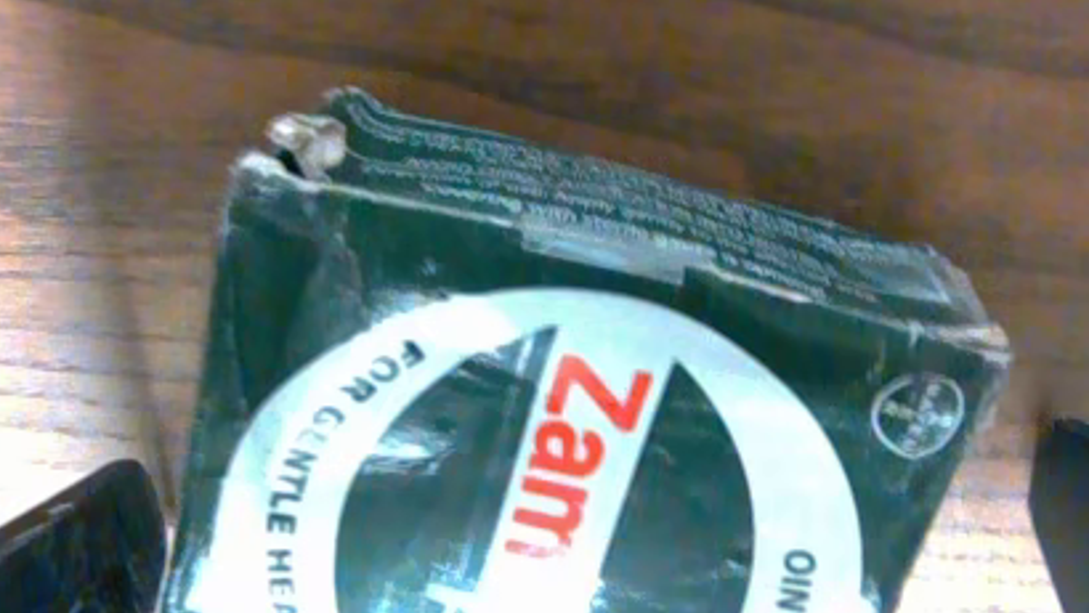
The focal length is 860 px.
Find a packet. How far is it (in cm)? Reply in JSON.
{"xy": [598, 396], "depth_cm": 7.1}
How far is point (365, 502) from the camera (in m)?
0.074
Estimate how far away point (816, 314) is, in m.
0.071
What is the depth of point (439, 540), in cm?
7.5
